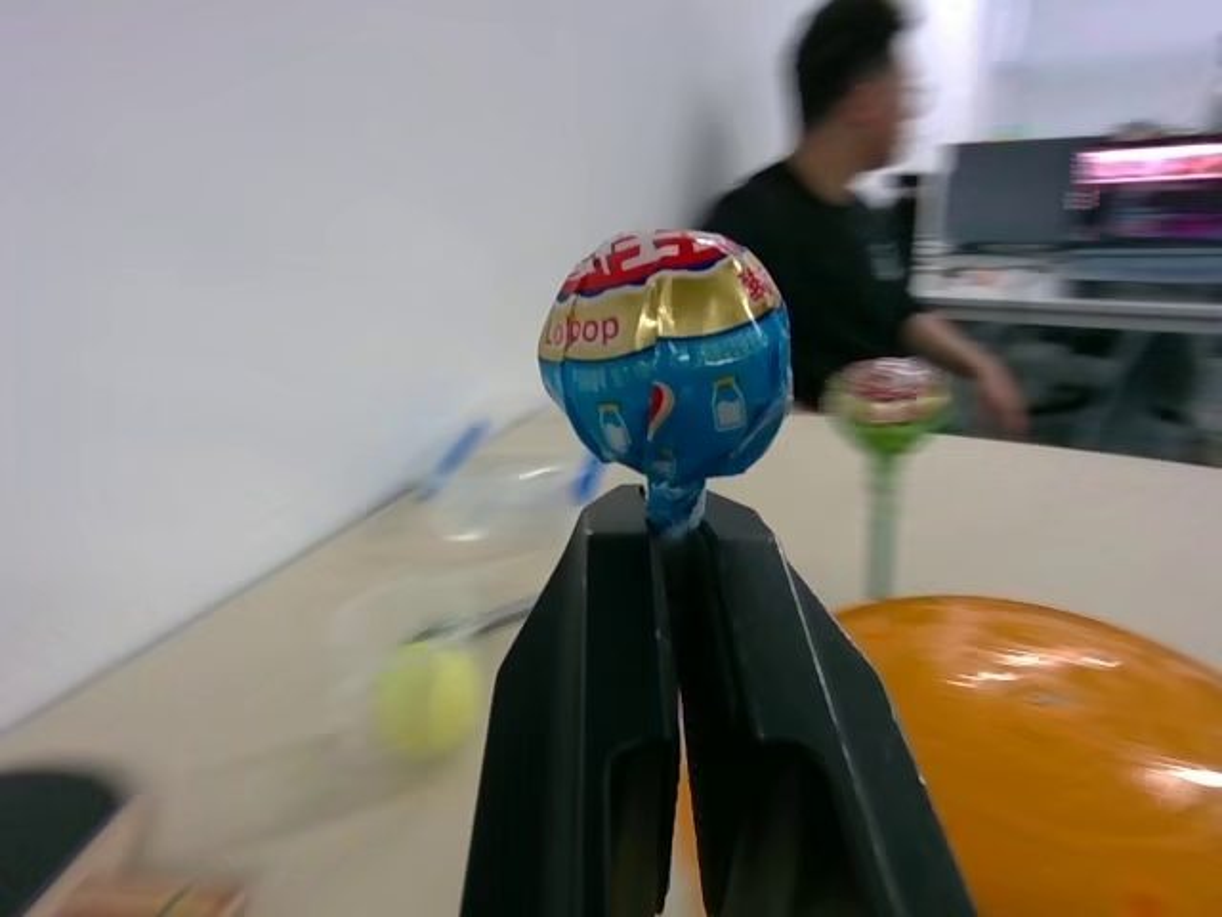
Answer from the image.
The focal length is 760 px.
Input: If the picture were mirrored vertically, on which side of the yellow ball seen at 426,698 would the blue lollipop seen at 663,342 show up, left or right? Format: JSON
Output: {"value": "right"}
Input: Which direction should the yellow ball seen at 426,698 be pushed, toward the camera or away from the camera, so it ends up the same distance from the lens as the blue lollipop seen at 663,342? Format: JSON
Output: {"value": "toward the camera"}
Input: If a grayscale depth render shows close things white and distant things black, which would be whiter, the blue lollipop seen at 663,342 or the yellow ball seen at 426,698? Format: JSON
Output: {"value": "the blue lollipop"}
Input: With image rows numbered from the top starting at zero, is the row number of the blue lollipop seen at 663,342 smaller than that of the yellow ball seen at 426,698? Format: JSON
Output: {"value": "yes"}
Input: After releasing the blue lollipop seen at 663,342, which way in the camera image should the wrist move to get to the yellow ball seen at 426,698, left or right? Format: JSON
Output: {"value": "left"}
